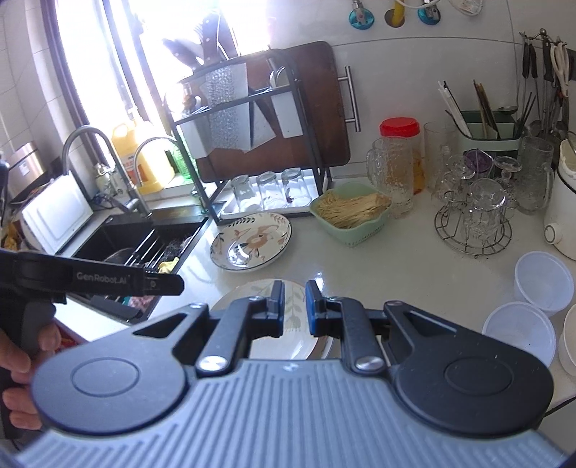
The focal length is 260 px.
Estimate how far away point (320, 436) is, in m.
0.034
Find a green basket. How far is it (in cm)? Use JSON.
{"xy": [352, 236], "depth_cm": 45.7}
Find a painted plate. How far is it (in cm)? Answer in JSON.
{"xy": [255, 239], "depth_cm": 58.5}
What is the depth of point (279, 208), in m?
0.627
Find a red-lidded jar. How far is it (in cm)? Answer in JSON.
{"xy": [406, 127], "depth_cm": 50.0}
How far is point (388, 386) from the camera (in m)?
0.046
